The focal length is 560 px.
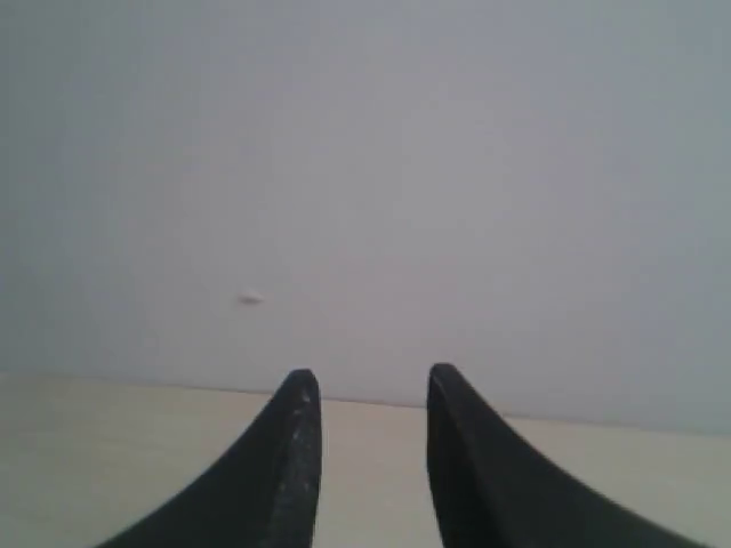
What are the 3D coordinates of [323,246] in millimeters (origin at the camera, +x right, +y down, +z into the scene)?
(-37, -6, 527)

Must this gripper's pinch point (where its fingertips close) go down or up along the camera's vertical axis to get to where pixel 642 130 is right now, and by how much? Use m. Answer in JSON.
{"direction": "up", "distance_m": 0.114}

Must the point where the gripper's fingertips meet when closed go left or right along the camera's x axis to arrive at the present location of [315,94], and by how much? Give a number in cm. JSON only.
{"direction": "left", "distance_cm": 4.0}

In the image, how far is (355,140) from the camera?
461 millimetres

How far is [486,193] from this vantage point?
1.432 ft

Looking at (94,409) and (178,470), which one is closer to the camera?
(178,470)

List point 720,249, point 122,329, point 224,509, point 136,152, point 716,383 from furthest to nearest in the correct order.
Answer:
point 122,329 → point 136,152 → point 716,383 → point 720,249 → point 224,509

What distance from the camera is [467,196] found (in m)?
0.444

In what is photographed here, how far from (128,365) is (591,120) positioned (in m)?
0.648

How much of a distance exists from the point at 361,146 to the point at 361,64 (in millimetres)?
65

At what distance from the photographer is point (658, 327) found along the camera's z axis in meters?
0.429

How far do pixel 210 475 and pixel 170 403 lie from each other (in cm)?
69.3

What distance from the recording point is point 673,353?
433 millimetres

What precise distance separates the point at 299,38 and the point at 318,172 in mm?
111

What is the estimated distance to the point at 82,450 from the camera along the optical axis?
0.670 m

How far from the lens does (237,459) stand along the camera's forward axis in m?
0.081

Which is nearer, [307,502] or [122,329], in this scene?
[307,502]

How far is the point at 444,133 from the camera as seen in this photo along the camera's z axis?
428mm

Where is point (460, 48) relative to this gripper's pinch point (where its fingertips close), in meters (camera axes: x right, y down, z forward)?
(0.066, -0.176, 0.275)

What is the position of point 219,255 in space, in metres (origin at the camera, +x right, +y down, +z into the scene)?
(-0.150, 0.003, 0.590)

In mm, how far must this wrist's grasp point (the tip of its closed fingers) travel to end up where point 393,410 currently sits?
486

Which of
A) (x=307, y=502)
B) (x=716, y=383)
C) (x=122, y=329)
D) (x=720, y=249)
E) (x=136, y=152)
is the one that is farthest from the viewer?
(x=122, y=329)

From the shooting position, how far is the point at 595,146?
390mm

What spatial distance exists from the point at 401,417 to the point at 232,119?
1.092 feet

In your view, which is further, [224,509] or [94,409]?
[94,409]

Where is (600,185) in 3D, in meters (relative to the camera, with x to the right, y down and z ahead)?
(0.167, -0.047, 0.400)

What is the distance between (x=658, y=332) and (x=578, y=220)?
0.107 meters
